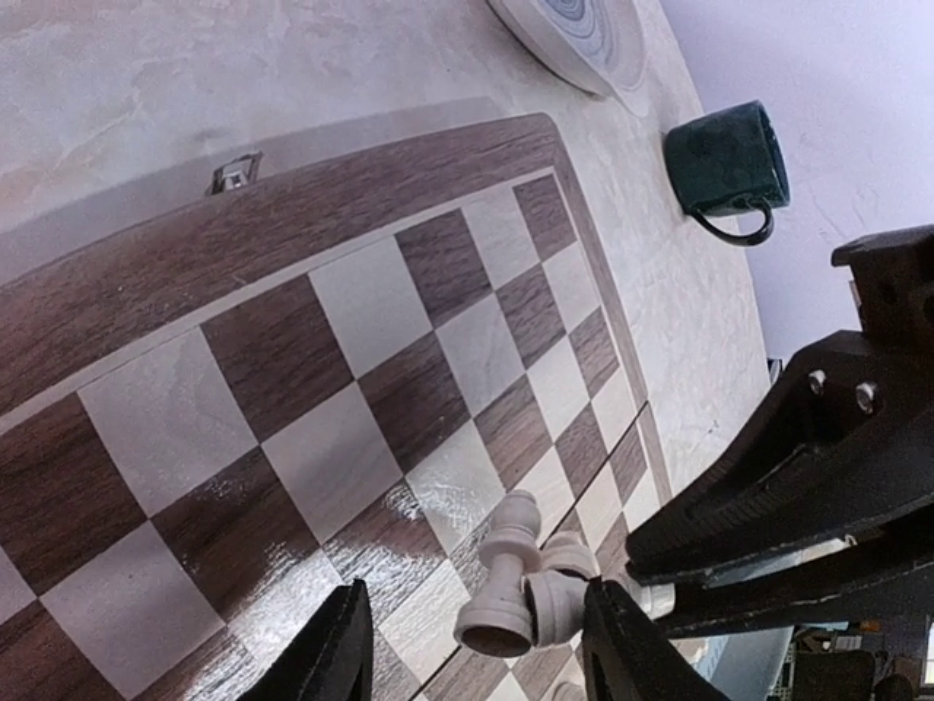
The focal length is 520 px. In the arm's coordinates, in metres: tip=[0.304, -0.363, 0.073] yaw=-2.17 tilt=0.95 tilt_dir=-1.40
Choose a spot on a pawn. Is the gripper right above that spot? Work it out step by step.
Pawn: pixel (493, 621)
Spot straight below the gripper: (475, 606)
Gap right in the image ≈ -0.005 m (measured parallel to the ground, though from here the point appears right of the landing spot)
Gap up in the image ≈ 0.000 m
Image right, in the arm's axes = (cos(yaw), sin(yaw)) = (cos(-2.17), sin(-2.17)) = (-0.564, -0.826)
Image up, in the arm's axes = (-sin(yaw), cos(yaw)) = (0.826, -0.564)
Move = gap right × image right + gap up × image up = -0.005 × (-0.564, -0.826) + 0.000 × (0.826, -0.564) = (0.003, 0.004) m
New position = tip + move = (0.304, -0.363) + (0.003, 0.004) = (0.307, -0.359) m
Length of the move = √(0.003² + 0.004²) = 0.005 m
Lined up (within 0.02 m)? 0.005 < 0.02, so yes
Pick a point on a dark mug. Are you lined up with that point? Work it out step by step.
Dark mug: pixel (724, 164)
Spot straight below the gripper: (475, 606)
Gap right in the image ≈ 0.290 m
Gap up in the image ≈ 0.221 m
Image right, in the arm's axes = (cos(yaw), sin(yaw)) = (cos(-2.17), sin(-2.17)) = (-0.564, -0.826)
Image up, in the arm's axes = (-sin(yaw), cos(yaw)) = (0.826, -0.564)
Move = gap right × image right + gap up × image up = 0.290 × (-0.564, -0.826) + 0.221 × (0.826, -0.564) = (0.019, -0.364) m
New position = tip + move = (0.304, -0.363) + (0.019, -0.364) = (0.323, -0.727) m
Length of the move = √(0.019² + (-0.364)²) = 0.364 m
Lined up (within 0.02 m)? 0.364 ≥ 0.02, so no
